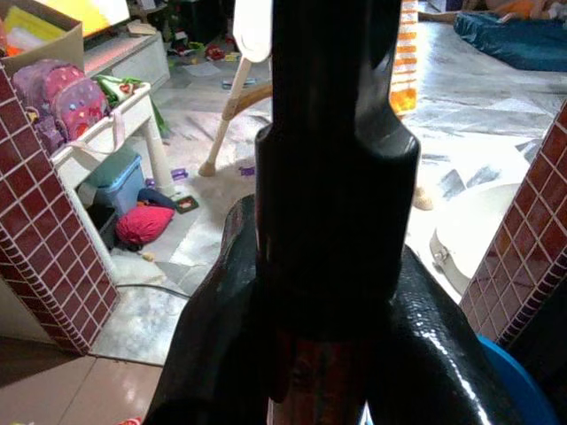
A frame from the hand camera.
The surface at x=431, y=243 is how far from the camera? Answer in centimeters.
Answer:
Around 104.2 cm.
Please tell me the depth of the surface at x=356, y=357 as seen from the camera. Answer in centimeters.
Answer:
Around 6.3 cm.
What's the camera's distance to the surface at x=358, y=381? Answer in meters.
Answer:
Around 0.066 m.
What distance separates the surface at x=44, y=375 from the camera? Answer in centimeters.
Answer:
Around 79.6 cm.
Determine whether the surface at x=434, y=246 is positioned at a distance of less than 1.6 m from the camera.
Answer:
Yes.
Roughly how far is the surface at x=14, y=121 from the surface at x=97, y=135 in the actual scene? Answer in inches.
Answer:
Around 10.9 in.
